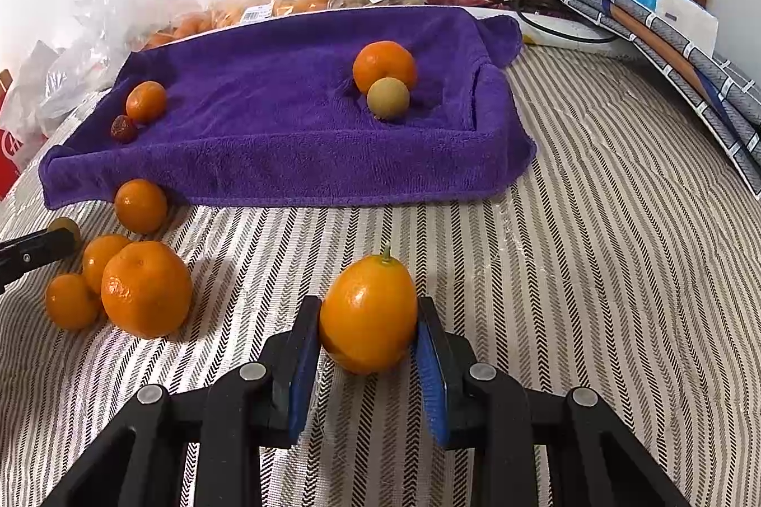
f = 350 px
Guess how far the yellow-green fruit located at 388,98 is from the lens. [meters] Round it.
0.18 meters.
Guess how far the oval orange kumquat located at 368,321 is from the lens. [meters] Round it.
0.10 meters.
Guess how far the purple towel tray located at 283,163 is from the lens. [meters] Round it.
0.15 meters.
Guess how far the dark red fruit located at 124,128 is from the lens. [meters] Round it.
0.23 meters.
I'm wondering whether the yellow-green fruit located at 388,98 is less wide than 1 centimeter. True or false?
False.
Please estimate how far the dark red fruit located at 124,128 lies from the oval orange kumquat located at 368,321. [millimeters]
267 millimeters.
